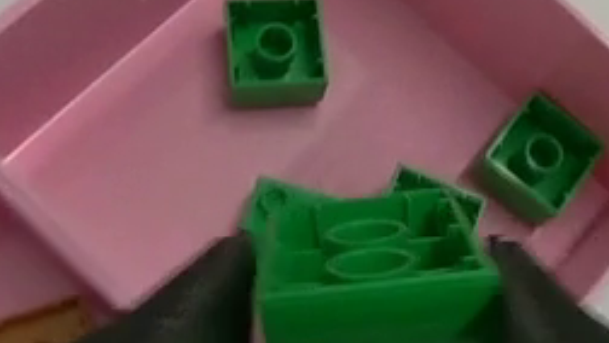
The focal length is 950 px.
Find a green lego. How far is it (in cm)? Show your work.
Location: (537, 163)
Opposite edges: (504, 204), (573, 118)
Span in pixels = sqrt((573 - 504)^2 + (204 - 118)^2) = 110 px
Physical span ≈ 3.8 cm
Depth = focal length * physical span / span in pixels = 950 * 3.8 / 110 = 32.8 cm
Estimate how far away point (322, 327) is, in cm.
12.4
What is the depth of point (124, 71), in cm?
31.7
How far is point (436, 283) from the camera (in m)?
0.124
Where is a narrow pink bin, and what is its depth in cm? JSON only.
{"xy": [71, 153], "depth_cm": 30.6}
